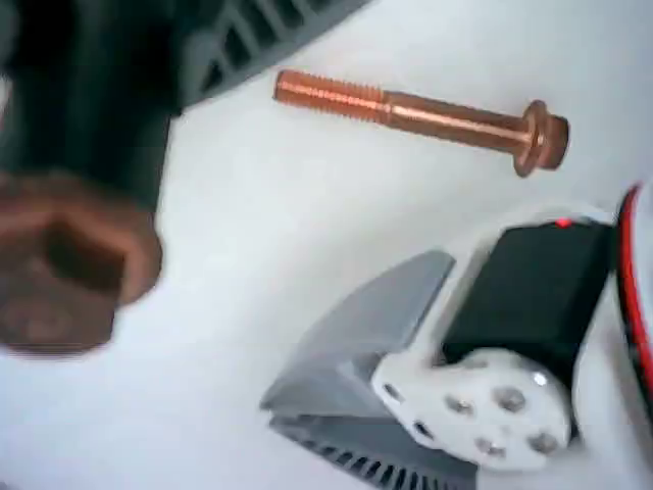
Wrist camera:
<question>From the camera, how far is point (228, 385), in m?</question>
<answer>0.250 m</answer>
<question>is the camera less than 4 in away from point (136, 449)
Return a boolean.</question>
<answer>false</answer>
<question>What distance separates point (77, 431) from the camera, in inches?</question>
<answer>8.9 in</answer>
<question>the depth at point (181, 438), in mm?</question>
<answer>229 mm</answer>
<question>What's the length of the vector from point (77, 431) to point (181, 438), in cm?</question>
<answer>5.1 cm</answer>
